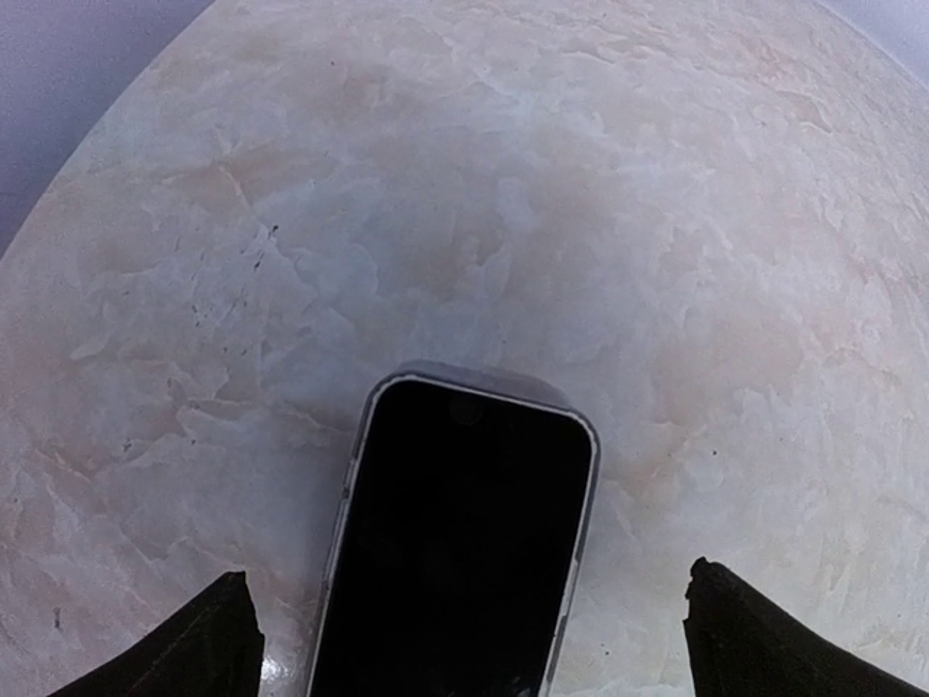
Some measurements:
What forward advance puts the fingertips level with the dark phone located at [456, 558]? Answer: 4.0 cm
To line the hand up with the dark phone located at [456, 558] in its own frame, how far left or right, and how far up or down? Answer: 0.4 cm to the left, then 3.3 cm down
